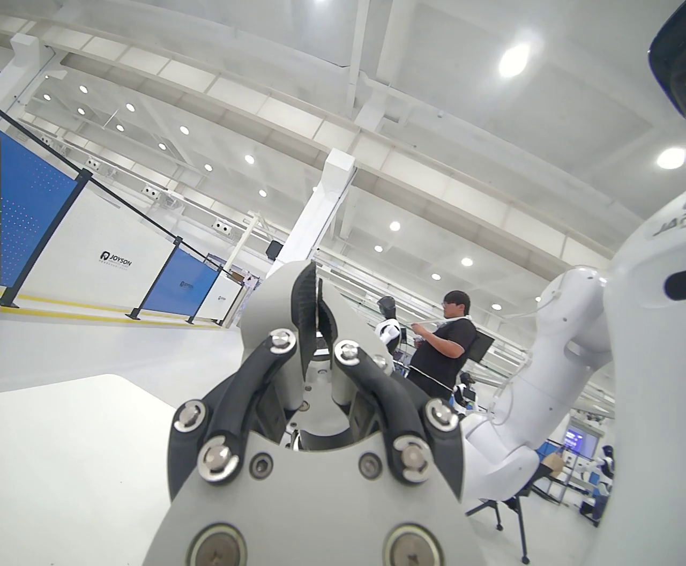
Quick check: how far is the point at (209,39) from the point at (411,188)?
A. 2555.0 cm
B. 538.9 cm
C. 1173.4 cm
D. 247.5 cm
B.
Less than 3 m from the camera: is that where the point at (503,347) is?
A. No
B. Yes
A.
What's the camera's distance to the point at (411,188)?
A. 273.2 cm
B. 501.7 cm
B.
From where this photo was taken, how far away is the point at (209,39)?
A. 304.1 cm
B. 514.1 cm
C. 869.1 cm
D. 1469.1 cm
B.
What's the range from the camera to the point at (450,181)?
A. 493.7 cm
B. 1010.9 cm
A.
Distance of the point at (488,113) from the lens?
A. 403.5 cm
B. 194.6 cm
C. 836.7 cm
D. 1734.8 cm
A.
